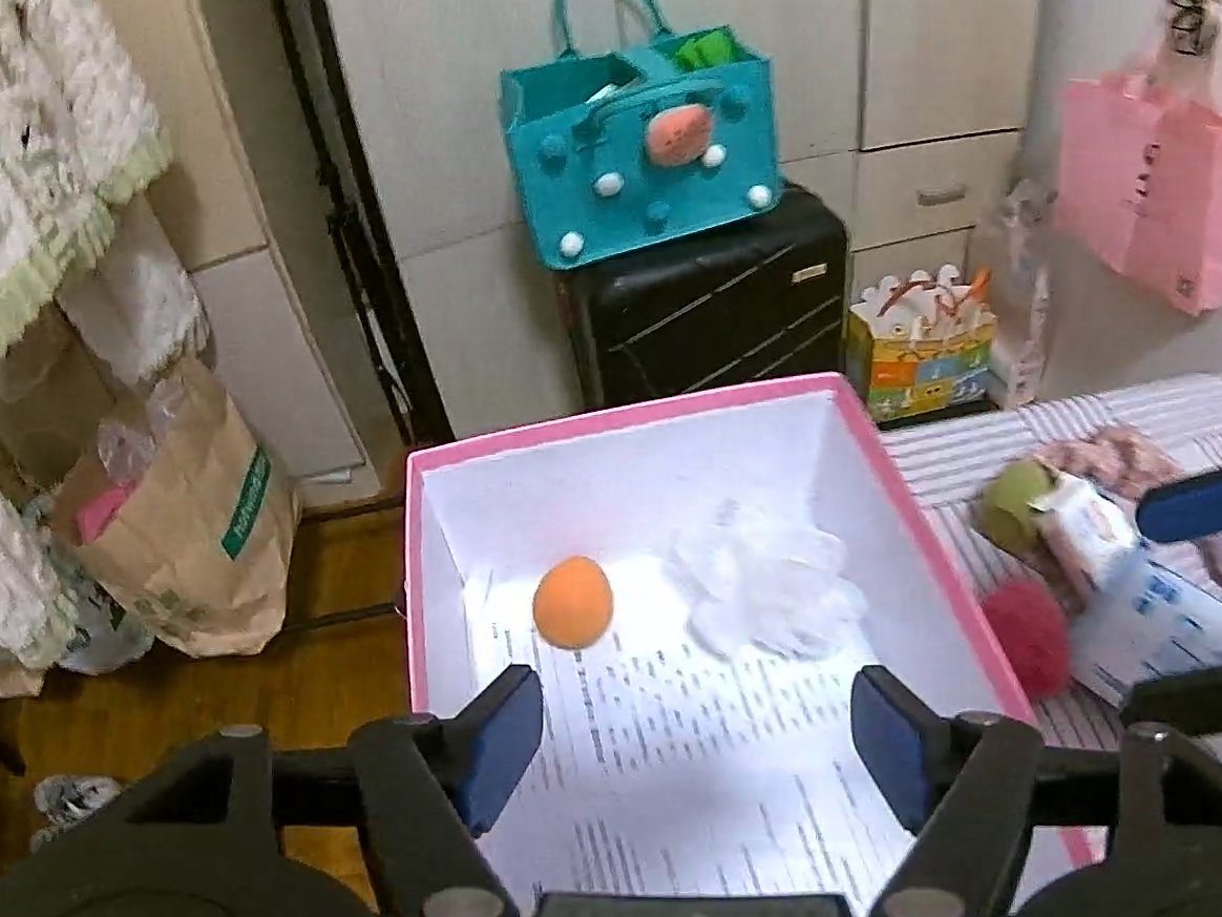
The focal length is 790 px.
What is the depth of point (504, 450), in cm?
33.8
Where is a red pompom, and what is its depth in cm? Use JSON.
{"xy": [1027, 620], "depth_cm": 34.2}
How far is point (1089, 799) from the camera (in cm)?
8.2
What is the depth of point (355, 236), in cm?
105.4
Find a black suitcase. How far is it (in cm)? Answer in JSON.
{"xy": [741, 303], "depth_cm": 89.9}
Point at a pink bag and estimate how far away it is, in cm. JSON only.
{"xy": [1150, 165], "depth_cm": 82.8}
